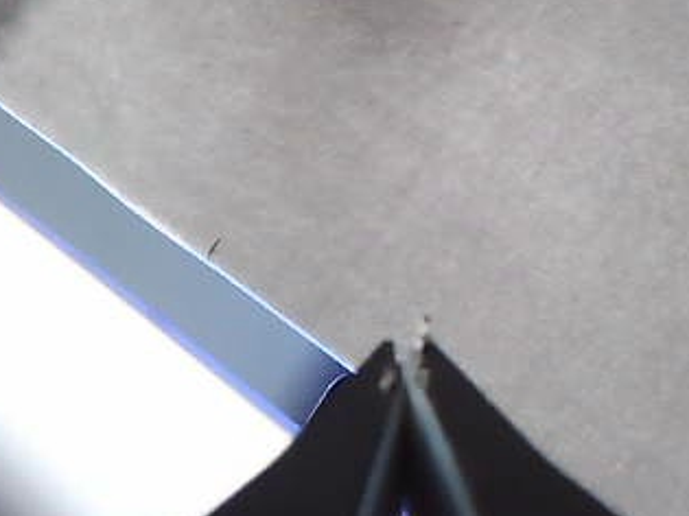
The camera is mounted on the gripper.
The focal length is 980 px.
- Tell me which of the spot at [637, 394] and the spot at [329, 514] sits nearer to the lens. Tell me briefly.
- The spot at [329, 514], by the look of it.
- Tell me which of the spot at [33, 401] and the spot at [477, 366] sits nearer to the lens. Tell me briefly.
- The spot at [477, 366], by the look of it.
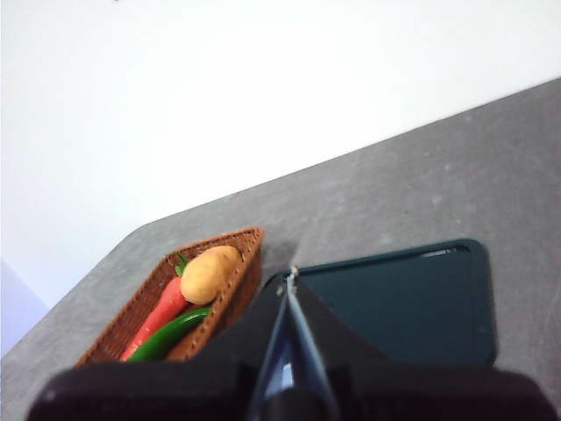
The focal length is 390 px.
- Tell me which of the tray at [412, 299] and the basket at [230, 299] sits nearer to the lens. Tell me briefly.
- The tray, by the look of it.
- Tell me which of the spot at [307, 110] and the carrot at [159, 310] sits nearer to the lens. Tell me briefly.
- The carrot at [159, 310], by the look of it.
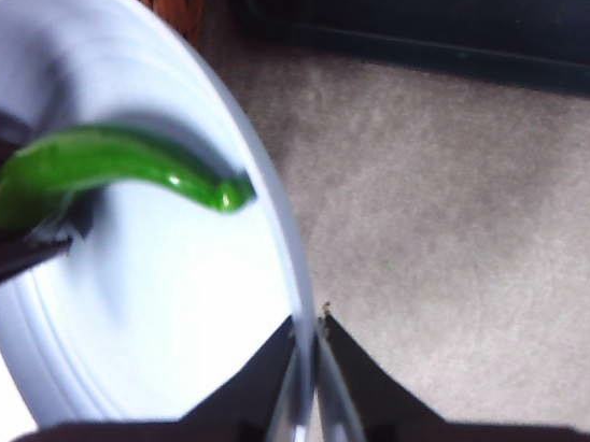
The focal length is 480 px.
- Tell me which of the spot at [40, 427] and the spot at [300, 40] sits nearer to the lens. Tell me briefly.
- The spot at [40, 427], by the look of it.
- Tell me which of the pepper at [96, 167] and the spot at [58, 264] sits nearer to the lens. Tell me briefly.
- The pepper at [96, 167], by the look of it.
